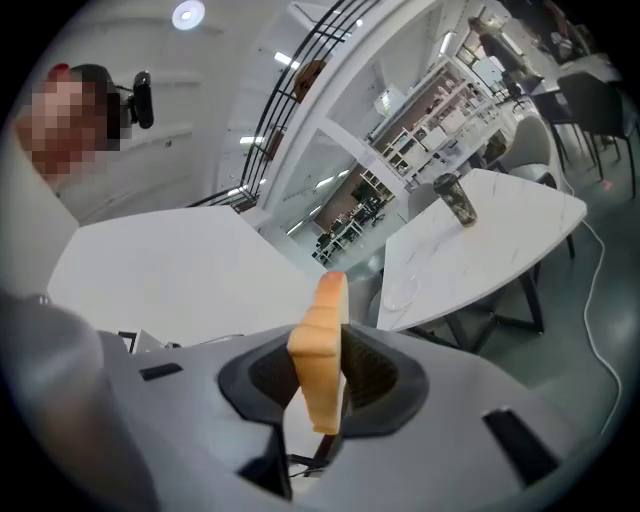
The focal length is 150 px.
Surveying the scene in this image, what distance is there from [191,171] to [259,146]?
9.560ft

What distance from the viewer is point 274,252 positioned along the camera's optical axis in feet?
4.655

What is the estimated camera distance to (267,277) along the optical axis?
3.958 feet

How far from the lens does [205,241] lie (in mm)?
1044

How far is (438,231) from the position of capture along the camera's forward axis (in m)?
0.569

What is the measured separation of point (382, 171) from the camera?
2.190 meters

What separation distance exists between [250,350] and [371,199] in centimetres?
621.5

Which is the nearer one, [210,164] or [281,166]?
[281,166]

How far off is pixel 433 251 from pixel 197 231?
5.221ft

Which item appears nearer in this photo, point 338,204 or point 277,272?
point 277,272

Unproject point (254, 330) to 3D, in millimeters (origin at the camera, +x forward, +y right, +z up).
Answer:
(891, -466, -533)

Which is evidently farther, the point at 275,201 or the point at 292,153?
the point at 275,201

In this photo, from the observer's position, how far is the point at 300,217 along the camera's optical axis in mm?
5591

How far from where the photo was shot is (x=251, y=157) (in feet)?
10.613

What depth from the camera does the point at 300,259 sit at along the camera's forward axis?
4.986 metres

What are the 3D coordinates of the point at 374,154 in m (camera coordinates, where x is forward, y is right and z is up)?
(2.095, 0.800, 1.537)

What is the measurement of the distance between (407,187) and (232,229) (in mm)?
2459

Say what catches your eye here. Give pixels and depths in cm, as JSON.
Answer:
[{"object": "bread", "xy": [320, 344], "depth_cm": 7.5}, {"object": "plate", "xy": [404, 292], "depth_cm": 50.3}]
